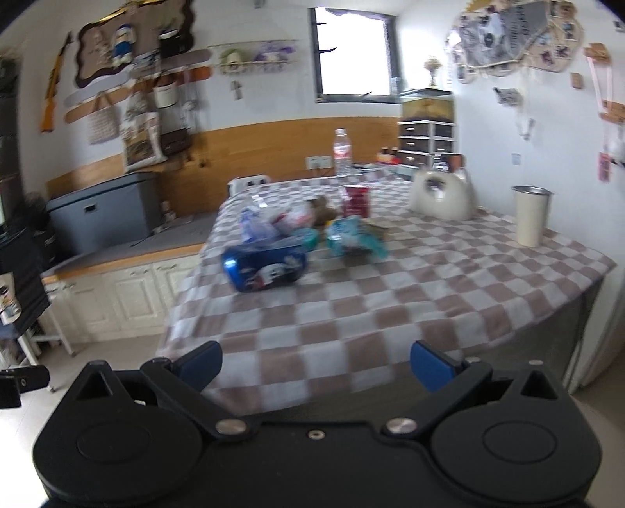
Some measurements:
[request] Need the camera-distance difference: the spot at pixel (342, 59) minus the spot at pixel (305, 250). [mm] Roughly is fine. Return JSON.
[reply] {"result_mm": 1336}
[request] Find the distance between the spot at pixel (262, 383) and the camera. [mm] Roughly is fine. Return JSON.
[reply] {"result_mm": 231}
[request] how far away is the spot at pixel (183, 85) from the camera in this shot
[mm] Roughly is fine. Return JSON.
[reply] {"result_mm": 1456}
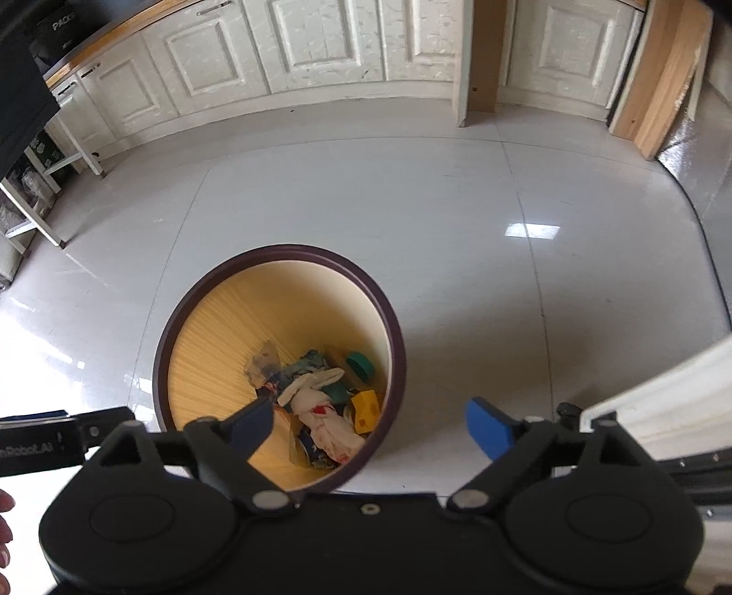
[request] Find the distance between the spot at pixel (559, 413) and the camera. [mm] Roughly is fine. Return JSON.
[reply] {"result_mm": 455}
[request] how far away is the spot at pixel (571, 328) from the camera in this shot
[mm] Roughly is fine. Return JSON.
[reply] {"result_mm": 532}
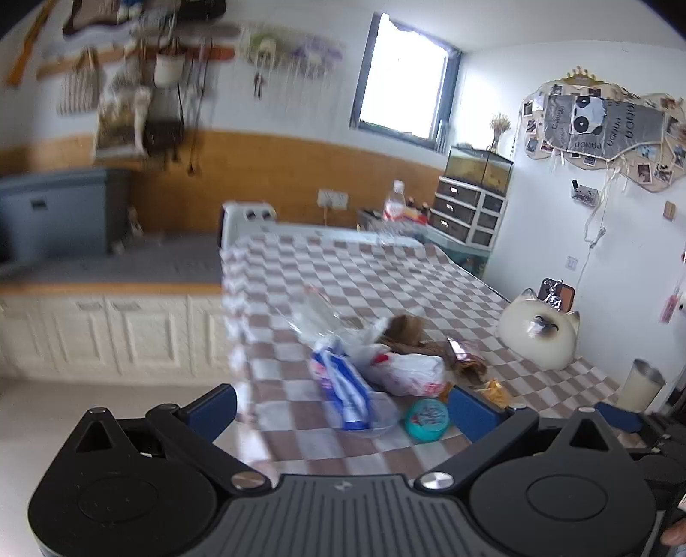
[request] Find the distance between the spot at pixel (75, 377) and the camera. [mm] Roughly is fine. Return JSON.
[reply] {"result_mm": 1065}
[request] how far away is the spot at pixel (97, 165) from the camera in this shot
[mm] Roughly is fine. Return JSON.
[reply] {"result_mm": 1107}
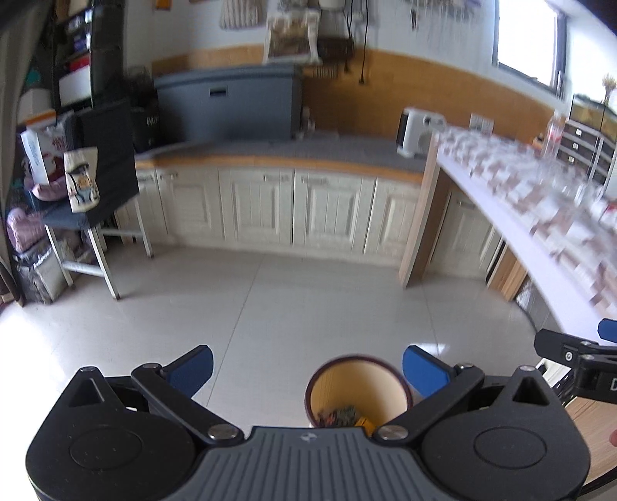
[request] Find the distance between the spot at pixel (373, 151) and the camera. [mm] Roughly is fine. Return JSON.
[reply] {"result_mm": 1226}
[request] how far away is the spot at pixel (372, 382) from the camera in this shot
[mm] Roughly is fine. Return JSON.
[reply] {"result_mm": 721}
